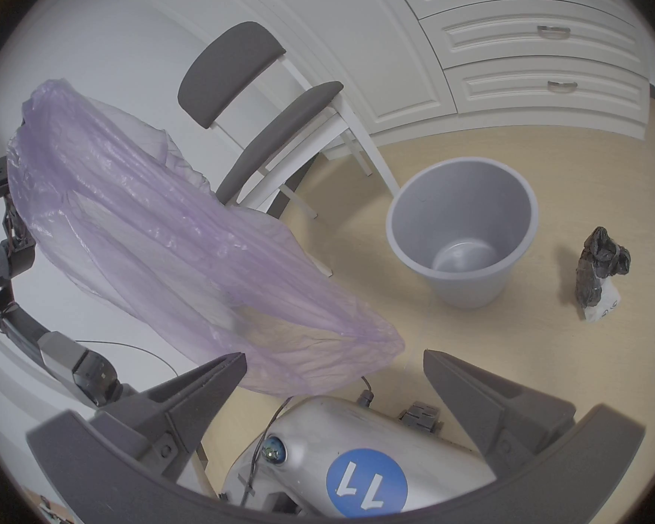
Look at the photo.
| the surface at column 206, row 135 depth | 833 mm |
| the surface at column 404, row 224 depth | 343 mm |
| the surface at column 454, row 317 depth | 374 mm |
